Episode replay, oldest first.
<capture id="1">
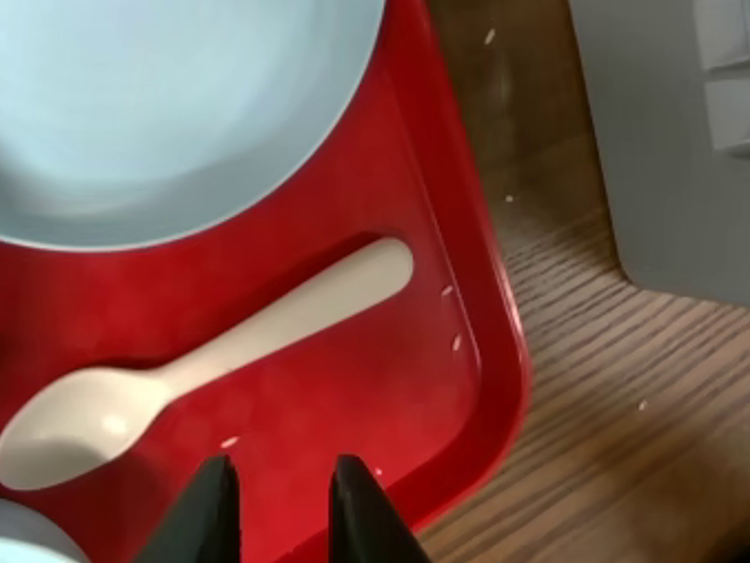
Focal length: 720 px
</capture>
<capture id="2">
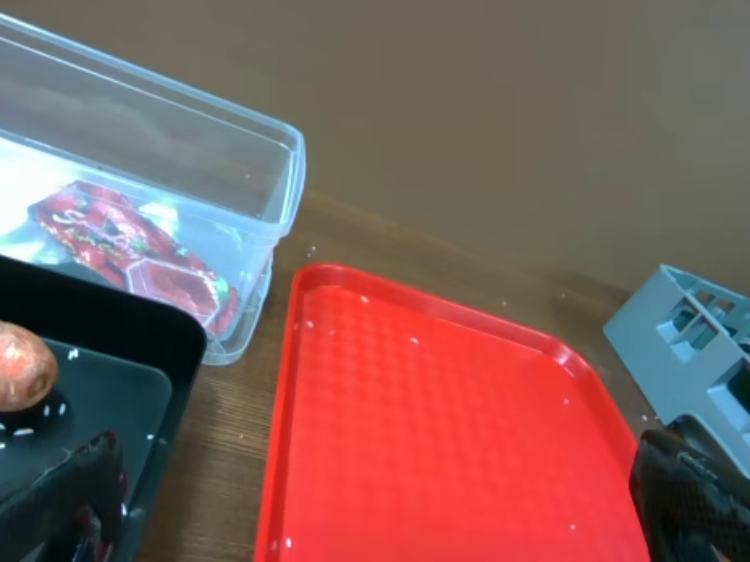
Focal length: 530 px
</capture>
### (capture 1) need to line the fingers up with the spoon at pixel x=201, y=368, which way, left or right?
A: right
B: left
B

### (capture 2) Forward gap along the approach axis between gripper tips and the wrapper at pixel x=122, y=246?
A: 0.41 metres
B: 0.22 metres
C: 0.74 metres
B

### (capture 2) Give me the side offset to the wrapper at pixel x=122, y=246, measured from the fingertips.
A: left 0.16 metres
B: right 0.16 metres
A

